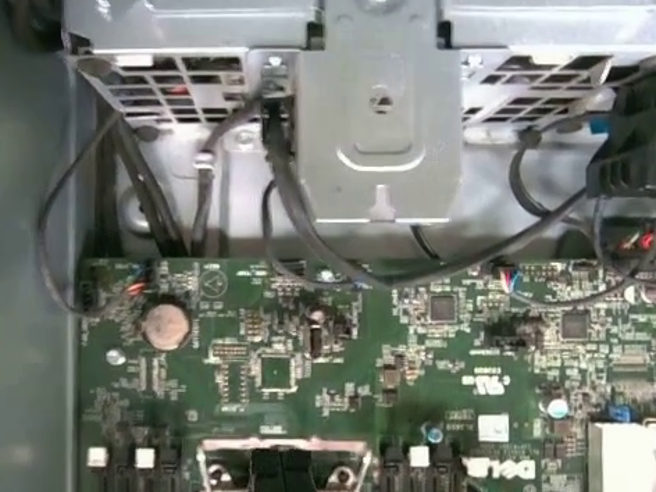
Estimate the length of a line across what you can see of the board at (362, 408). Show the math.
Physical size ~ 22.9 cm
Opposite edges: (80, 385), (591, 428)
Size in pixels = sqrt((591 - 80)**2 + (428 - 385)**2) = 513 px
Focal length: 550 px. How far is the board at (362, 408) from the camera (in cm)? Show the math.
Distance from the camera = focal length * physical size / size in pixels = 550 * 22.9 / 513 = 24.6 cm
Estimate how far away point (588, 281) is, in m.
0.242
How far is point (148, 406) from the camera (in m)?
0.248
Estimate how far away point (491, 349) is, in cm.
24.4
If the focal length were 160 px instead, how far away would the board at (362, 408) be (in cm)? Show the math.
Distance from the camera = focal length * physical size / size in pixels = 160 * 22.9 / 513 = 7.1 cm
